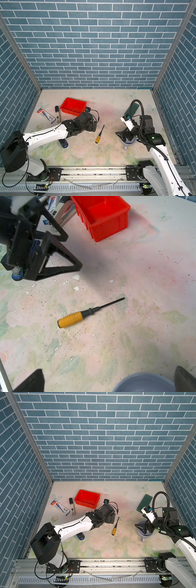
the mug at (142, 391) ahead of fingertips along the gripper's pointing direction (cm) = 6.7
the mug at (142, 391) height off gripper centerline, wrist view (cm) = down 14.0
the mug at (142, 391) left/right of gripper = right
